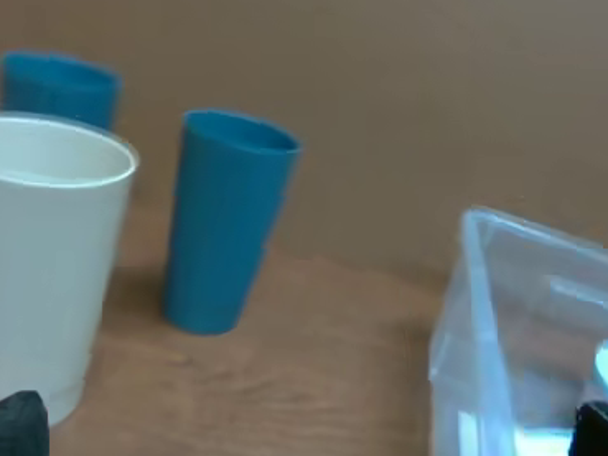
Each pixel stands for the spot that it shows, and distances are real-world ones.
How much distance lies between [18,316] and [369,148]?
1.343ft

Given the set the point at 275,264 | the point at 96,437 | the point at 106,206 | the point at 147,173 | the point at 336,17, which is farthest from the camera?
the point at 147,173

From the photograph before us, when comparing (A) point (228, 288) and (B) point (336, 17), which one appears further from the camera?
(B) point (336, 17)

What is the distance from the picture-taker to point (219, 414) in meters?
0.36

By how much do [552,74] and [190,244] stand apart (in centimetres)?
40.1

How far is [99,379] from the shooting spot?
14.30 inches

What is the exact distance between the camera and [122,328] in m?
0.42

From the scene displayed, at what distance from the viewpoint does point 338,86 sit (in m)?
0.57

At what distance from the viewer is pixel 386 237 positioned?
0.63 meters

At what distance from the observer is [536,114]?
554 millimetres

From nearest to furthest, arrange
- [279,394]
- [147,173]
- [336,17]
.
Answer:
[279,394] → [336,17] → [147,173]

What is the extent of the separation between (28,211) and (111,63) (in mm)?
400

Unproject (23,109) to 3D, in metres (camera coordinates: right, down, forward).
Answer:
(-0.204, -0.086, 0.392)

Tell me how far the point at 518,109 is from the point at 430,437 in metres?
0.35

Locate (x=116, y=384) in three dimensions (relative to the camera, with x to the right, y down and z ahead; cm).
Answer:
(-12.7, 10.6, 36.2)

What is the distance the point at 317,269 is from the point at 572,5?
0.37 m

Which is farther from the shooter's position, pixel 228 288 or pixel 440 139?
pixel 440 139

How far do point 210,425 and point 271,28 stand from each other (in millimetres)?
392

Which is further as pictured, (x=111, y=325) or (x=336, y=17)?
(x=336, y=17)

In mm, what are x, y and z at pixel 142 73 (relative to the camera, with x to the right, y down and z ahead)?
(-176, -169, 586)

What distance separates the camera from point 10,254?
0.24 m

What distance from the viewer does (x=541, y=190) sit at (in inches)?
22.98

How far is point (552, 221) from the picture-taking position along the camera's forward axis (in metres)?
0.60
